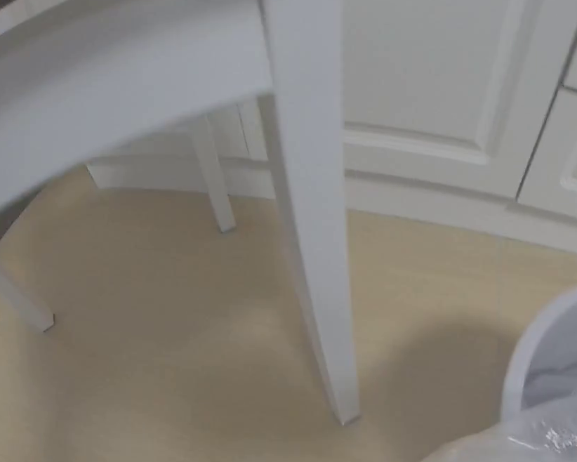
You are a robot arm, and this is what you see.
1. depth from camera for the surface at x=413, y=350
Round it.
40 centimeters
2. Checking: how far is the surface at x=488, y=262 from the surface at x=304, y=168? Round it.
44 centimeters
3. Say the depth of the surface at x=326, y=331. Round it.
23 centimeters
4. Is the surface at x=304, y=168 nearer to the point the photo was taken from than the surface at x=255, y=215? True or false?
true
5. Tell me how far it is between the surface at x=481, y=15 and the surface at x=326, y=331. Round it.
36 centimeters
